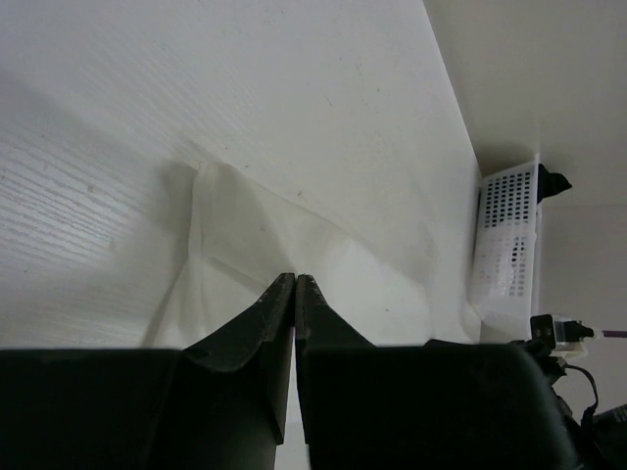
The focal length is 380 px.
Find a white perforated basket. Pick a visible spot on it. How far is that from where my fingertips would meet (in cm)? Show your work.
Where the fingertips would meet: pixel (294, 283), depth: about 14.9 cm
White perforated basket: pixel (502, 286), depth: about 67.6 cm
Forward = object depth - fingertip depth = 67.6 - 14.9 = 52.7 cm
Right of the fingertips: about 35.4 cm
Down from the fingertips: about 6.5 cm
Total distance = sqrt(forward^2 + right^2 + down^2) = sqrt(52.7^2 + 35.4^2 + 6.5^2) = 63.8 cm
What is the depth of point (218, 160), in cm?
21.2
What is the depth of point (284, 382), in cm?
11.7
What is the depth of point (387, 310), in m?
0.41
